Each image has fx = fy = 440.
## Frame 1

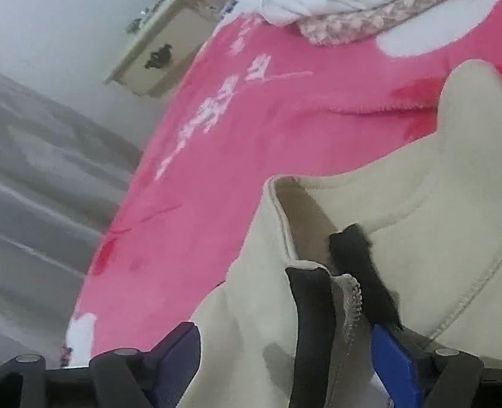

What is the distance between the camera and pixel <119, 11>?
around 134 centimeters

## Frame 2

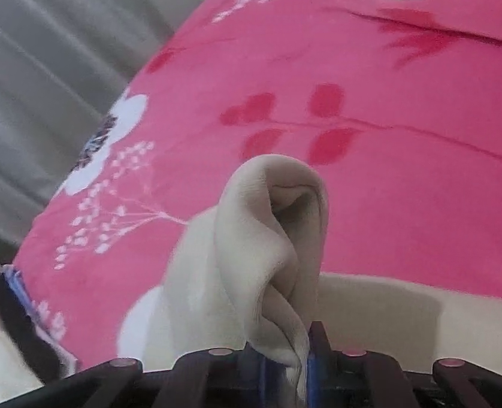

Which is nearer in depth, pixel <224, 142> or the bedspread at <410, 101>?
the bedspread at <410, 101>

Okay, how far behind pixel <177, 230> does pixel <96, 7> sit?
around 96 centimeters

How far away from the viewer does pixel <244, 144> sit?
around 49 centimeters

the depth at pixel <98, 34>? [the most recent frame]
around 145 centimeters

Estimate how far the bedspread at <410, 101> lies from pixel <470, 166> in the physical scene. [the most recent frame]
around 10 centimeters

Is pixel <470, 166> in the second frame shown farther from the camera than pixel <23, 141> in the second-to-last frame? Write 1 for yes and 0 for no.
0

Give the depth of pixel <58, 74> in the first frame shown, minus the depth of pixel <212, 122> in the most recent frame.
81 centimeters

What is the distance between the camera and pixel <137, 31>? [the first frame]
around 127 centimeters

